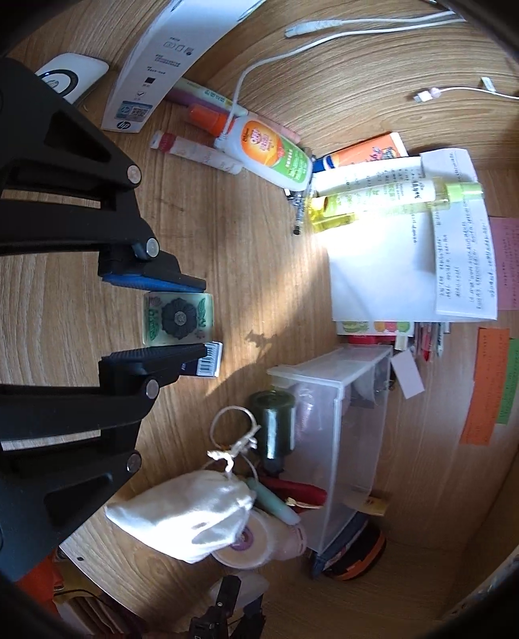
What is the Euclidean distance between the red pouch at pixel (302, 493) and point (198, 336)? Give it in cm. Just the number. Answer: 17.9
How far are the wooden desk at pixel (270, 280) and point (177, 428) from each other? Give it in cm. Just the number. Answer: 15.6
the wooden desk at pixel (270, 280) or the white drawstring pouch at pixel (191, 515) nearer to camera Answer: white drawstring pouch
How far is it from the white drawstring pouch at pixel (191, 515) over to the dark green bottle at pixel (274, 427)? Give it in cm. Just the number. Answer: 9.8
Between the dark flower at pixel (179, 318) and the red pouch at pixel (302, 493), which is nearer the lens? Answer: dark flower
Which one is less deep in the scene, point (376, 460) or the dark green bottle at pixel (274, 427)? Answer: dark green bottle at pixel (274, 427)
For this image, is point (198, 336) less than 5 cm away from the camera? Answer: no
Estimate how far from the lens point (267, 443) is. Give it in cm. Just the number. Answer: 18.8
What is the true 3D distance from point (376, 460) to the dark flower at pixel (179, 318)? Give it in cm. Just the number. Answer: 36.0
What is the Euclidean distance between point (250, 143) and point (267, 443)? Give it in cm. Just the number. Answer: 26.3
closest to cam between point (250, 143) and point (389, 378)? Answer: point (250, 143)
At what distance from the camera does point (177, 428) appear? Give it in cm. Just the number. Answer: 16.1
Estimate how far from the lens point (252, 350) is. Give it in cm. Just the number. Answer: 21.7
